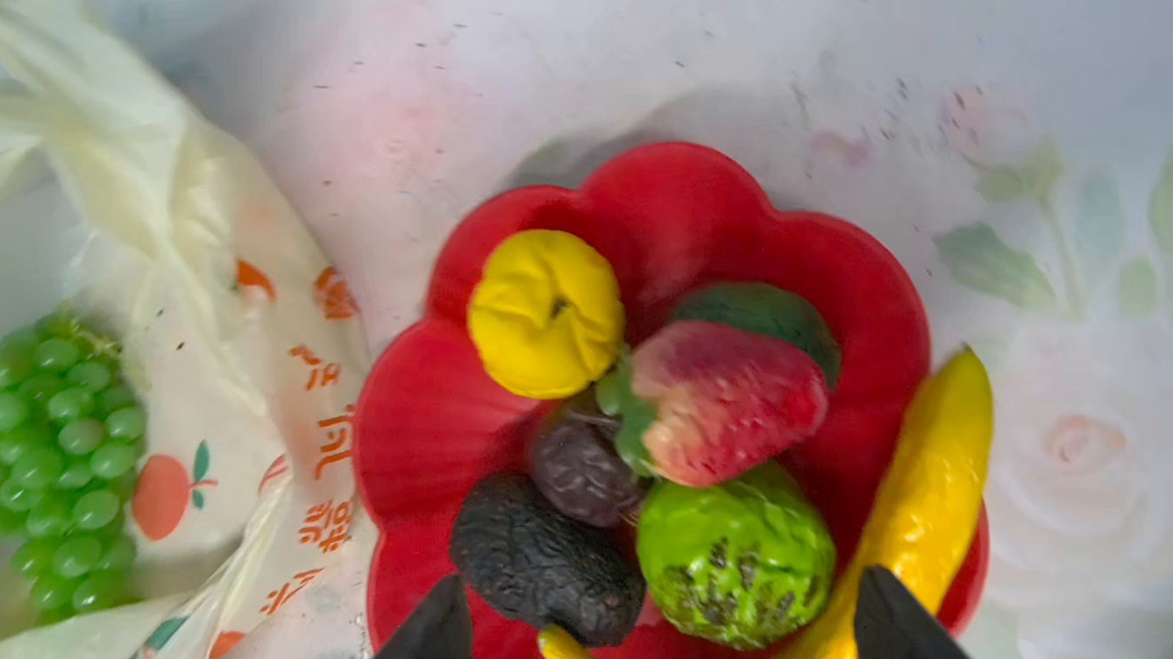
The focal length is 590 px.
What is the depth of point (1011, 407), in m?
0.256
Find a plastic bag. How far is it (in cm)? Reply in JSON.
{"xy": [125, 201], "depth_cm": 27.1}
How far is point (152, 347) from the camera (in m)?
0.364
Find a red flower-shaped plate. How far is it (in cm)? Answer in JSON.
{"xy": [674, 211], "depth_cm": 27.2}
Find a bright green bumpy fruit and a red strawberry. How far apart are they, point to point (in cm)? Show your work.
Bright green bumpy fruit: at (733, 543), depth ≈ 20.0 cm
Red strawberry: at (715, 394), depth ≈ 18.6 cm
Offset in the image plane ≈ 5.1 cm
Depth offset = 20.0 - 18.6 = 1.4 cm
Total distance = sqrt(offset in the image plane^2 + depth offset^2) = sqrt(5.1^2 + 1.4^2) = 5.3 cm
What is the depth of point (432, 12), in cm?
36.0
